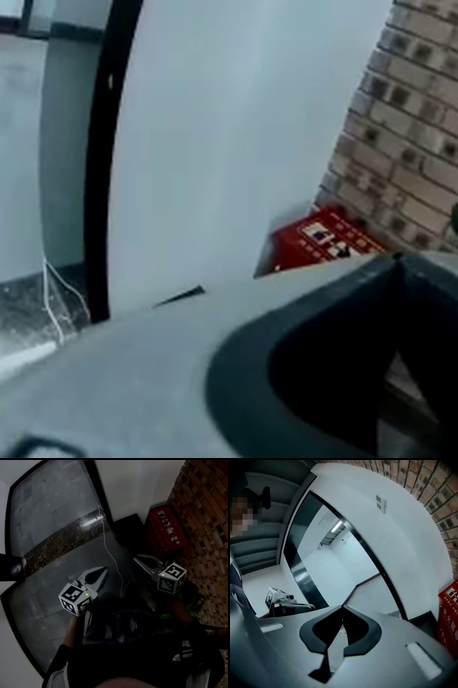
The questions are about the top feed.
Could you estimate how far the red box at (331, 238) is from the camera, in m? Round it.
0.81m
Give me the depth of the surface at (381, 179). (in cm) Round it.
77cm
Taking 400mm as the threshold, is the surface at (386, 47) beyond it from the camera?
yes
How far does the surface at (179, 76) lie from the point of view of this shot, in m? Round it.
0.66m
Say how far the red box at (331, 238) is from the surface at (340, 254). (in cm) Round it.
5cm
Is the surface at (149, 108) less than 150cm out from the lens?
yes
